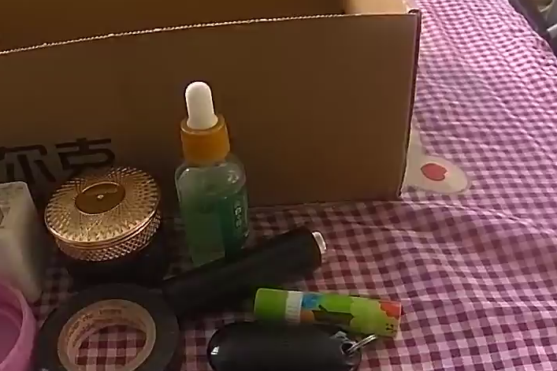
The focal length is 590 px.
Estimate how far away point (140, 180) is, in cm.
28.1
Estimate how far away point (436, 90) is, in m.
0.406
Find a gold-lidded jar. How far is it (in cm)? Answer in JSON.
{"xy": [102, 215], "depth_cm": 26.4}
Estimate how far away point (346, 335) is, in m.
0.249
